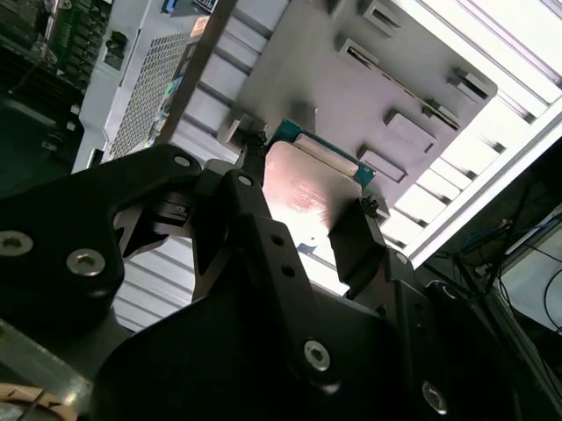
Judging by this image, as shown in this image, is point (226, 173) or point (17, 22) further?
point (17, 22)

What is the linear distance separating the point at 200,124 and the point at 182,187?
0.306 metres

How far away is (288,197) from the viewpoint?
14.5 centimetres

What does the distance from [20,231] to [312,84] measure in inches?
12.94

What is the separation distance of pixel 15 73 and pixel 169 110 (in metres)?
0.157

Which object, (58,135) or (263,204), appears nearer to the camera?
(263,204)

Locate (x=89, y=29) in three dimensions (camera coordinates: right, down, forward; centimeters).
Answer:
(-17.9, -17.0, 32.5)

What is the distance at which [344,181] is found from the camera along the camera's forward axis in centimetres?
14.1

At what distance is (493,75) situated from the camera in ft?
1.123

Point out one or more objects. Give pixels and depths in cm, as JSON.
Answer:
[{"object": "cpu", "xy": [307, 188], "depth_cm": 14.3}]

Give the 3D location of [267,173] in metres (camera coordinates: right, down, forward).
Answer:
(-0.005, -0.014, 0.139)

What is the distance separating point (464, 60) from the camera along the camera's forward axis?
13.09 inches

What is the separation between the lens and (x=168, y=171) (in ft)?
0.324

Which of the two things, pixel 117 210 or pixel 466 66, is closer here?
pixel 117 210

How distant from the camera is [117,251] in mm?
69

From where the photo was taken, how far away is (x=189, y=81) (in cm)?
34.9

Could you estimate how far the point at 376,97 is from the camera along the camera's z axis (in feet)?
1.165

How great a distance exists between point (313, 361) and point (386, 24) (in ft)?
1.074
